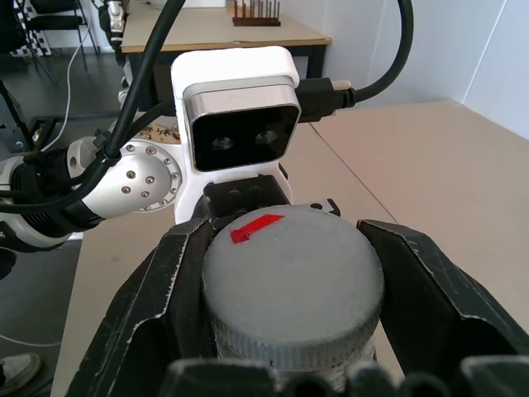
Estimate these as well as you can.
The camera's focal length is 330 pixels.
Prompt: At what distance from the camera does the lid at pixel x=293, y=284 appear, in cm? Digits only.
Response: 7.7

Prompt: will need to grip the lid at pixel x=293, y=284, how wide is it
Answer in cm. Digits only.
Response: 4.2

